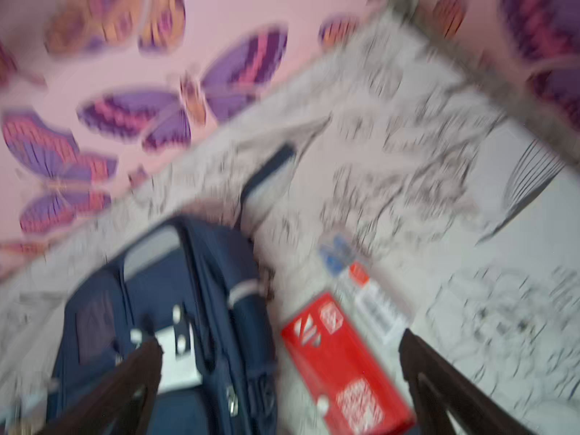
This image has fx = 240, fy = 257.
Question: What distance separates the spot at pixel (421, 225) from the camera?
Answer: 29.3 centimetres.

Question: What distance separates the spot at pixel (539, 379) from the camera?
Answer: 22.0 centimetres.

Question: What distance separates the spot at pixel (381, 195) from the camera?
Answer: 32.1 centimetres.

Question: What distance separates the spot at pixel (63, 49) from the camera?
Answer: 31.7 centimetres.

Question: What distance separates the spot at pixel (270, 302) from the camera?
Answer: 32.6 centimetres.

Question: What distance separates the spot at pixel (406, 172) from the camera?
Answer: 32.0 centimetres.

